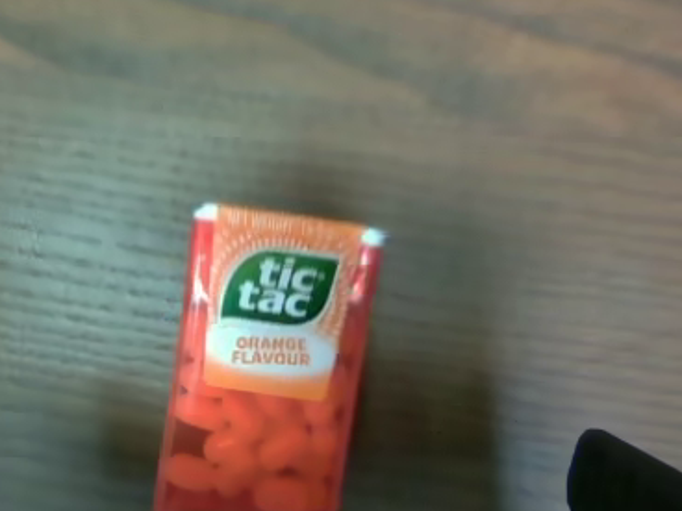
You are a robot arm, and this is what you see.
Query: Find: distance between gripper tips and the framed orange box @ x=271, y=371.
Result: 2.1cm.
